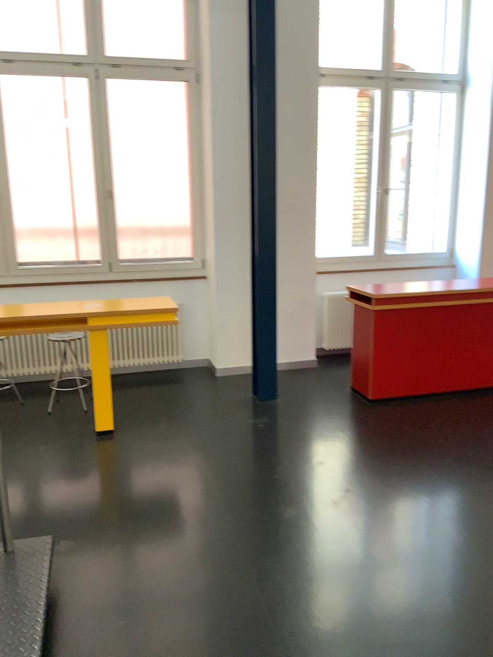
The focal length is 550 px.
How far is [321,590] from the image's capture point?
2268mm

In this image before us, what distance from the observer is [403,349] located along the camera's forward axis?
14.5 feet

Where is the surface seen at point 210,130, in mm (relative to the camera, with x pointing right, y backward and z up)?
(-309, -4844, 1688)

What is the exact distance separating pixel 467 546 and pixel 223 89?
3.95 meters

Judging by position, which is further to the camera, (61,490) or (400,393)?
(400,393)

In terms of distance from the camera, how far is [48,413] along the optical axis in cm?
417

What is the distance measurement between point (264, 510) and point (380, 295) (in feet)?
7.53

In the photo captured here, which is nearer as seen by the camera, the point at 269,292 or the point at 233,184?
the point at 269,292

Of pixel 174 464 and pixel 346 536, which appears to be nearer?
pixel 346 536

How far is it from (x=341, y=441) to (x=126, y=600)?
1.87 m

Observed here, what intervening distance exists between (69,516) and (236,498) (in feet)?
2.86

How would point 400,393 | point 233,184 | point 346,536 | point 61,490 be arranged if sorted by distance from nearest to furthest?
point 346,536 < point 61,490 < point 400,393 < point 233,184

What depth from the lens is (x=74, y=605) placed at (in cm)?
219

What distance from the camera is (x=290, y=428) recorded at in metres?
3.88

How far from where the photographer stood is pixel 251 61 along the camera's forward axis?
4.16 m

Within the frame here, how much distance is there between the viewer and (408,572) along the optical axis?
237cm

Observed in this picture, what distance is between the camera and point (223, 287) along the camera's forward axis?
5.00 meters

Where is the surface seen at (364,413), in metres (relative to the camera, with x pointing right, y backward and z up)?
(0.90, -4.15, -0.70)

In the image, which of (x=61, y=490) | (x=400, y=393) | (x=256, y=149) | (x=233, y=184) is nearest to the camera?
(x=61, y=490)

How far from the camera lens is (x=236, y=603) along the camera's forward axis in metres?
2.20

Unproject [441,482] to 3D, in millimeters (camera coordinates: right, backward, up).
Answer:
(1116, -3111, -918)

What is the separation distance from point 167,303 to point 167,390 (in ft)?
3.61

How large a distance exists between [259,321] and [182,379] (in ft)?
3.48
